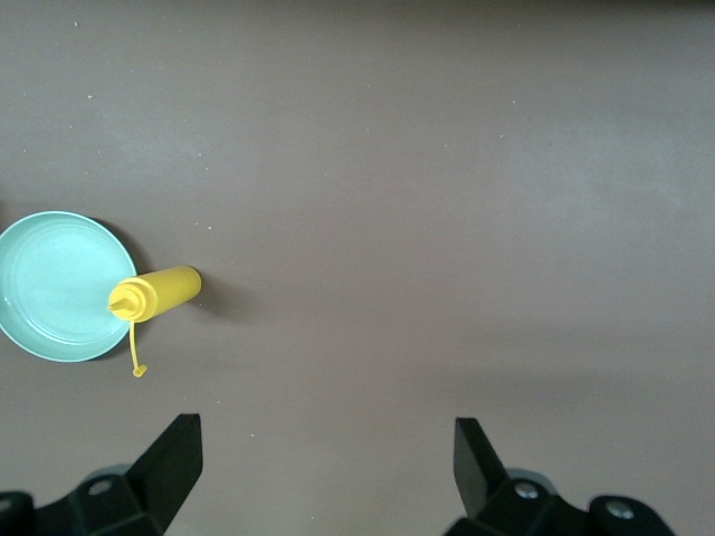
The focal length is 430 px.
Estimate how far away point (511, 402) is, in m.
0.601
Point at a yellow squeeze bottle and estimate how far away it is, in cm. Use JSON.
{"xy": [145, 296], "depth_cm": 43.6}
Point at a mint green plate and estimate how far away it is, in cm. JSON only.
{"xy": [63, 262], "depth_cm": 57.1}
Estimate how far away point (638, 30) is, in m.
0.543
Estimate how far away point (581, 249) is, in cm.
57.6
